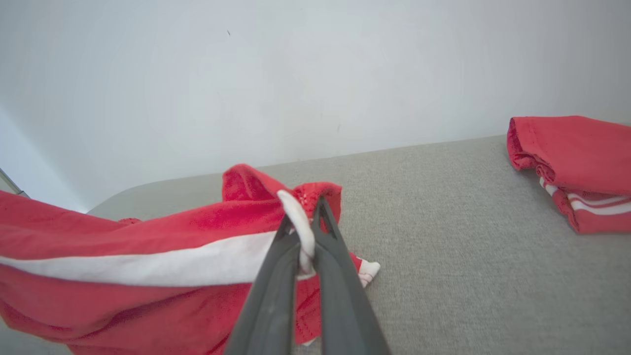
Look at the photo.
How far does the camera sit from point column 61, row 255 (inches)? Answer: 5.0 inches.
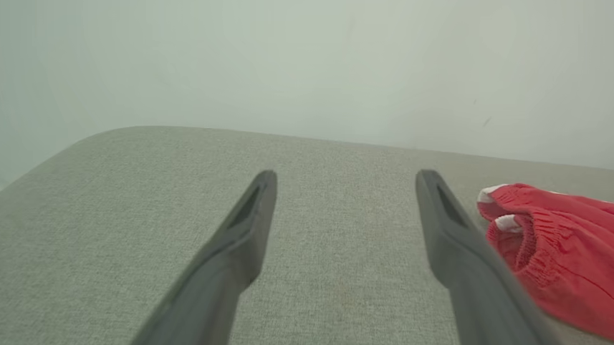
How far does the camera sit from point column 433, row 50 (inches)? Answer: 21.8 inches.
